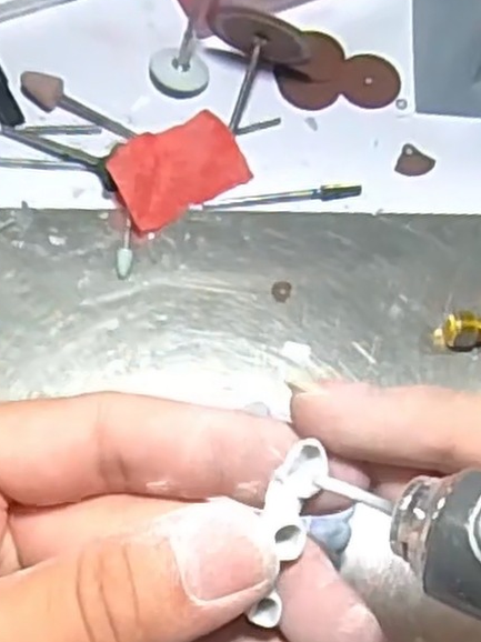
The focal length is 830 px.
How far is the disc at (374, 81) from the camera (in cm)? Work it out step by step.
Edge pixels: (340, 81), (401, 81)
Physical size ≈ 2.0 cm
Size in pixels = 401 − 340 = 61 px
Distance from the camera = focal length × physical size ÷ size in pixels = 830 × 2.0 ÷ 61 = 27.2 cm
